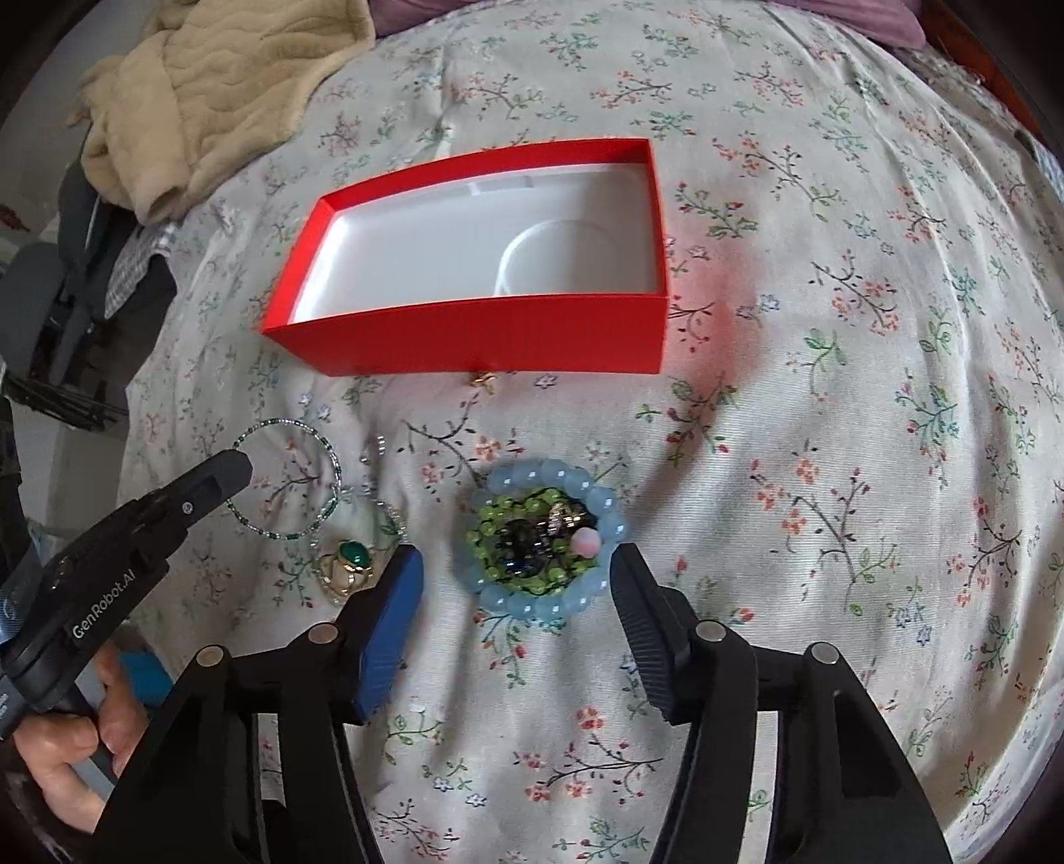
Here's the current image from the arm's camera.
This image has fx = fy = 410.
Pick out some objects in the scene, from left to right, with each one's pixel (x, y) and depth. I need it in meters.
1. blue beaded bracelet: [523, 477], 0.169 m
2. red box: [550, 256], 0.157 m
3. green beaded bracelet: [564, 567], 0.156 m
4. pink bead: [586, 543], 0.153 m

